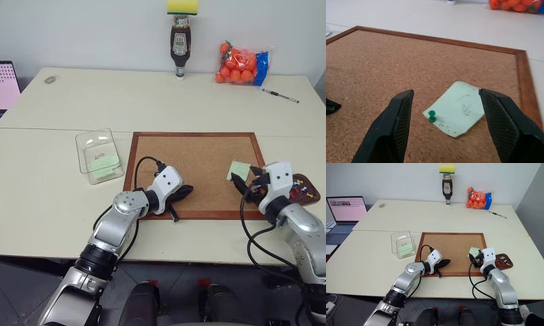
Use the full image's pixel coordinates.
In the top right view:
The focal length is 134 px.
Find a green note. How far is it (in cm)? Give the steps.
Location: (459, 108)
Edge pixels: (443, 93), (473, 125)
Apparent size = sqrt((473 - 443)^2 + (125 - 93)^2) = 44 px
Real size: about 5.0 cm
Depth = focal length * real size / apparent size = 134 * 5.0 / 44 = 15.2 cm
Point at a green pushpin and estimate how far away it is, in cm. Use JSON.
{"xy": [432, 116], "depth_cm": 13.8}
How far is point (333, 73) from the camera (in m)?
0.199
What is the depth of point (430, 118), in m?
0.138
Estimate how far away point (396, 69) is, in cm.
20.4
